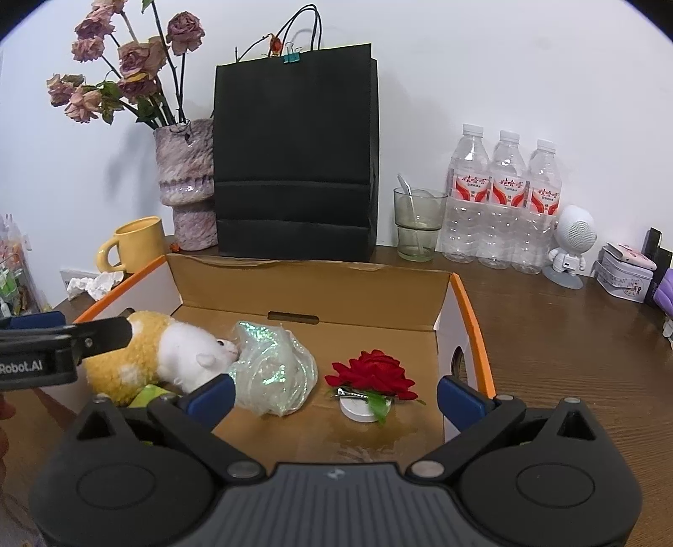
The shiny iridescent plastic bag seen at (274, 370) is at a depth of 20.7 cm.
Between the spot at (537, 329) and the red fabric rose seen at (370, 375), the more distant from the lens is the spot at (537, 329).
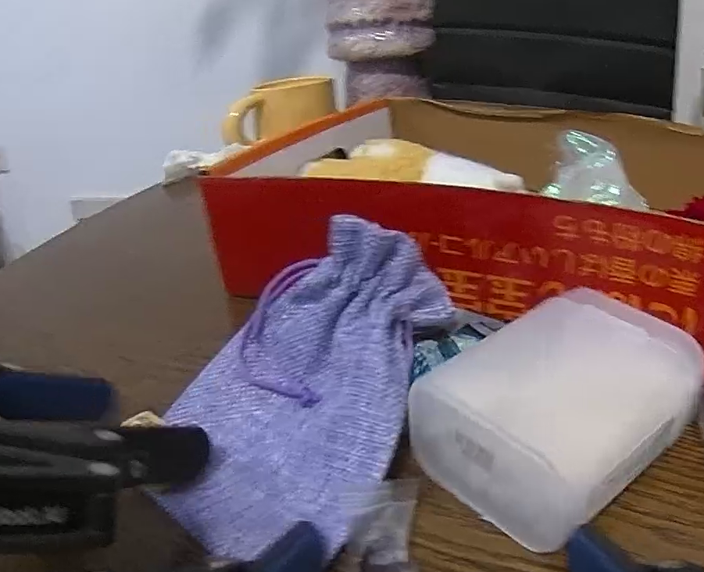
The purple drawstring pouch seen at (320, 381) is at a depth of 20.7 cm.
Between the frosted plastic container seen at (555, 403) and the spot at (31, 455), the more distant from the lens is the frosted plastic container seen at (555, 403).
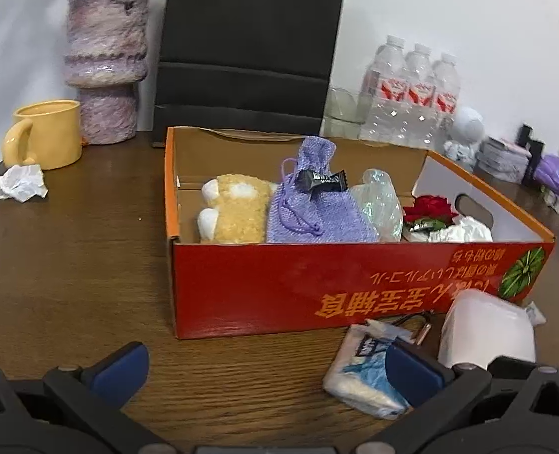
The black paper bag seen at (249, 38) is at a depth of 48.7 cm.
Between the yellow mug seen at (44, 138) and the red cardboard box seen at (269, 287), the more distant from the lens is the yellow mug.
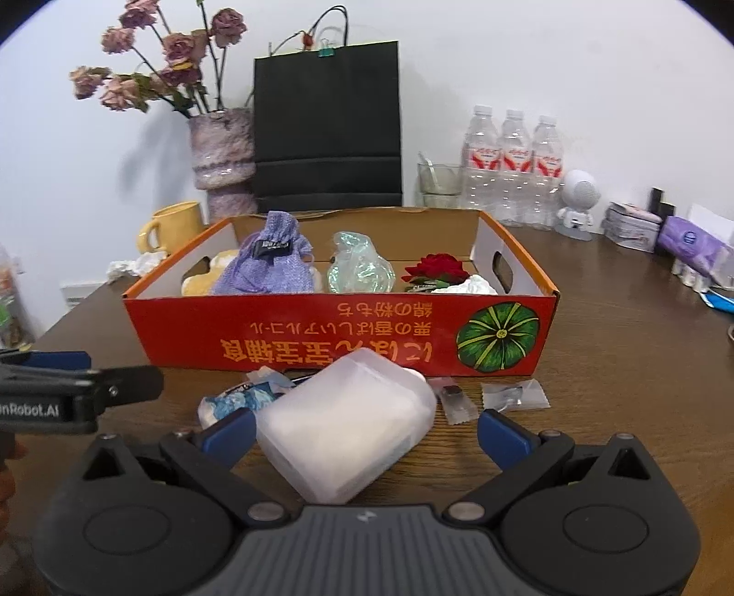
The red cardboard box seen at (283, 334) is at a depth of 23.0 cm.
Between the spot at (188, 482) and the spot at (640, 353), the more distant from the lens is the spot at (640, 353).
